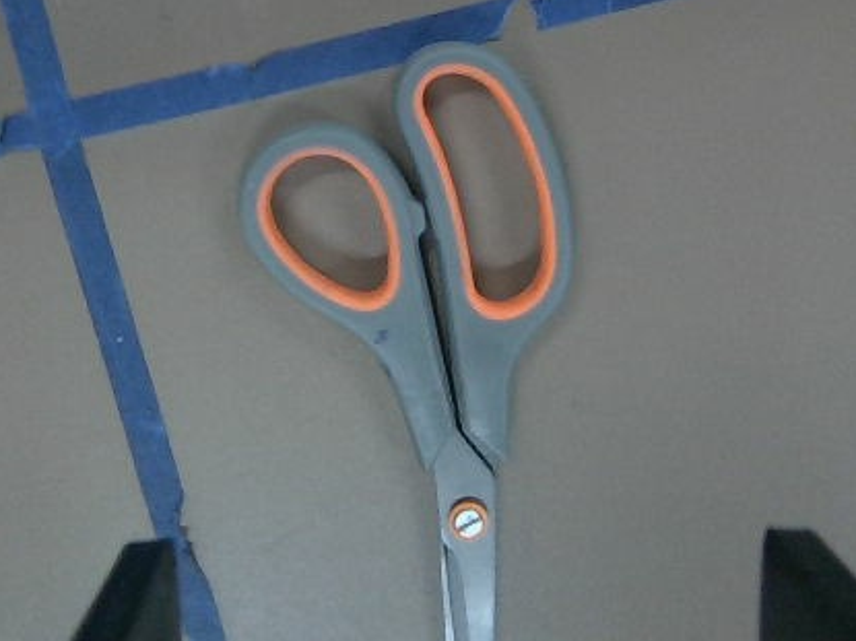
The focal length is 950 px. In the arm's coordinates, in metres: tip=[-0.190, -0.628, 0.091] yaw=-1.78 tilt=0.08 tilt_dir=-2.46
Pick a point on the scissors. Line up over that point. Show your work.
Scissors: pixel (454, 392)
Spot straight below the gripper: (419, 393)
Gap right in the picture ~ 0.009 m
Gap up in the picture ~ -0.001 m
Picture right, in the arm's axes = (cos(yaw), sin(yaw)) = (cos(-1.78), sin(-1.78)) = (-0.208, -0.978)
Picture up, in the arm's axes = (-sin(yaw), cos(yaw)) = (0.978, -0.208)
Move = gap right * picture right + gap up * picture up = 0.009 * (-0.208, -0.978) + (-0.001) * (0.978, -0.208) = (-0.003, -0.009) m
Target = tip + move = (-0.190, -0.628) + (-0.003, -0.009) = (-0.193, -0.637) m
Length of the move = sqrt((-0.003)**2 + (-0.009)**2) = 0.009 m
Lined up before moving (within 0.02 m)? 0.009 < 0.02, so yes
